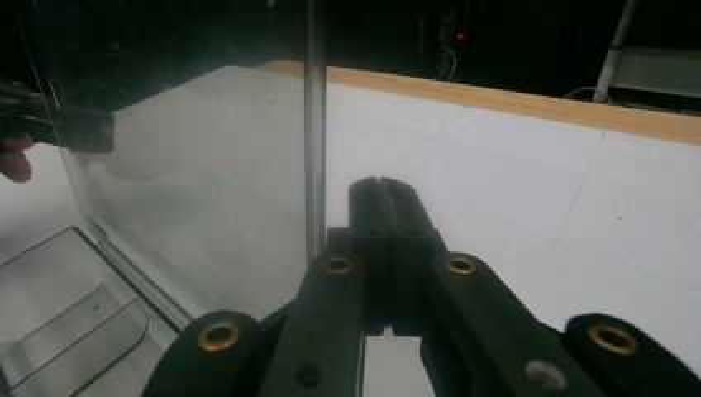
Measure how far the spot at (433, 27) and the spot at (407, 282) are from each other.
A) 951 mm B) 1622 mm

B) 1622 mm

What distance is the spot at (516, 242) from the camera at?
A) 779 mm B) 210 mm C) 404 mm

B) 210 mm

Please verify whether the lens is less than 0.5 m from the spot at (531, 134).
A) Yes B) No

A) Yes

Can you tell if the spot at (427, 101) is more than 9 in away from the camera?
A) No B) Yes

B) Yes

